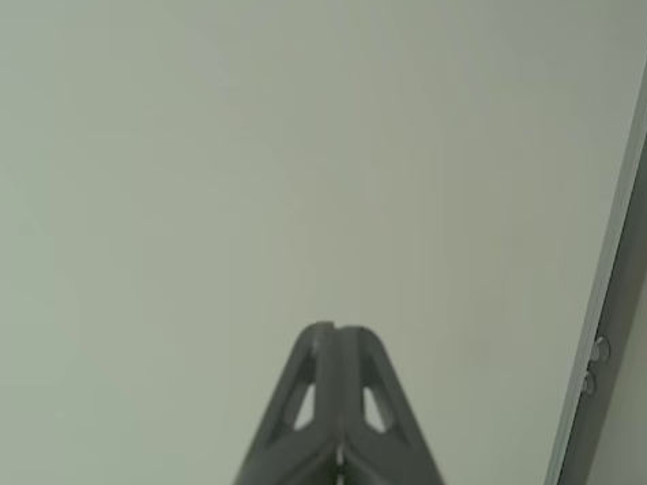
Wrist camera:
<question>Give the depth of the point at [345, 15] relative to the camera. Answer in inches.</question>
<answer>about 27.4 in</answer>
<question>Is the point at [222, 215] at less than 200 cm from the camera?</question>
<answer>yep</answer>
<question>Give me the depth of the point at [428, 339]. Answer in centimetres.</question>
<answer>about 85.8 cm</answer>
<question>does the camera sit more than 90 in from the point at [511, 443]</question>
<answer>nope</answer>
